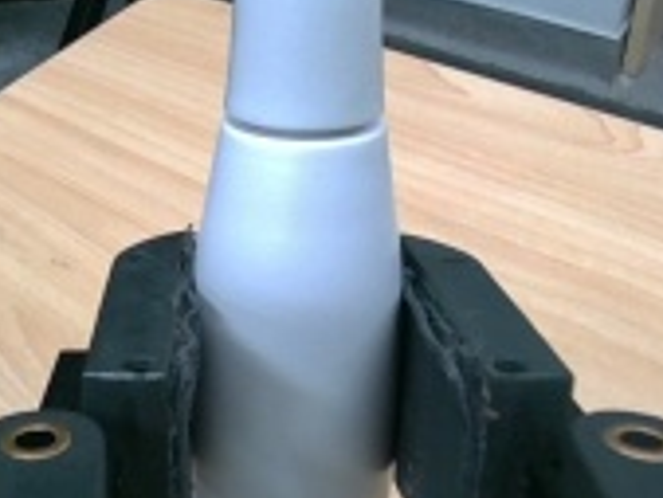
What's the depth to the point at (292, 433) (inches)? 3.5 inches
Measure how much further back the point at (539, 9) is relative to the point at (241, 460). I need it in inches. 52.3 inches
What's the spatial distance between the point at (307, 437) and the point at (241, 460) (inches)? 0.3 inches
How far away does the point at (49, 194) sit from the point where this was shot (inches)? 15.0 inches
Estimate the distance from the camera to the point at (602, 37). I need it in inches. 54.3 inches
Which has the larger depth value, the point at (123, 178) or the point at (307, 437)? The point at (123, 178)
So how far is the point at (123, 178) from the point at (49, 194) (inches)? 1.4 inches
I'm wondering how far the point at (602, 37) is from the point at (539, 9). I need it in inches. 4.3 inches
